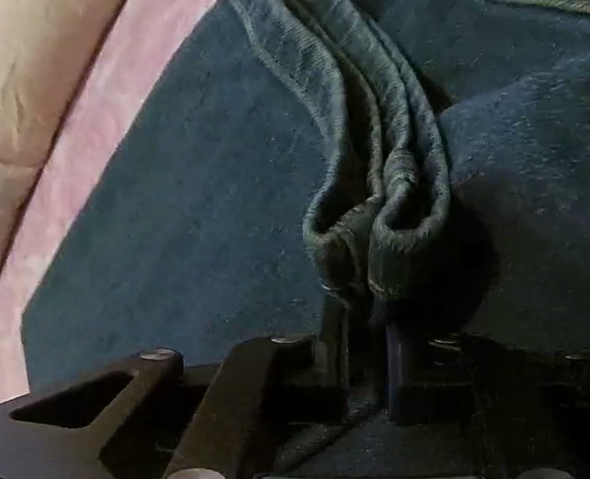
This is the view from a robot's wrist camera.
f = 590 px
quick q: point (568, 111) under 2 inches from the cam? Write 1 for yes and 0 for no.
0
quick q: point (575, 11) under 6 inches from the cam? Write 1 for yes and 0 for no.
1
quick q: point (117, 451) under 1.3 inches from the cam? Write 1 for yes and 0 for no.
0
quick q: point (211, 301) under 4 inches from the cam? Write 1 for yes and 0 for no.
0
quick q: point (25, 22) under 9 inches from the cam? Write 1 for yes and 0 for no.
0
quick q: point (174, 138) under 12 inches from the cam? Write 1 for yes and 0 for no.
1
